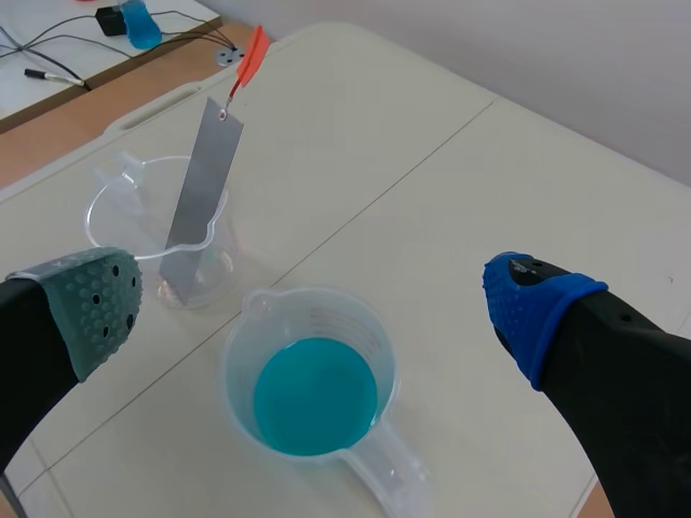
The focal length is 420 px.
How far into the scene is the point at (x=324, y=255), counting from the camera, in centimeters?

36.8 cm

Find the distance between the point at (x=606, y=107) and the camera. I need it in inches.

21.4 in

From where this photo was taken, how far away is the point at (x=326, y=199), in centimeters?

40.3 cm

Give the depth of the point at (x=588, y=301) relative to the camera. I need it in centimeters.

8.2 cm

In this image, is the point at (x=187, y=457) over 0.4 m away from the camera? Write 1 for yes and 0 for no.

0

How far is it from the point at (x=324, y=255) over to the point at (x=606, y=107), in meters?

0.441 m

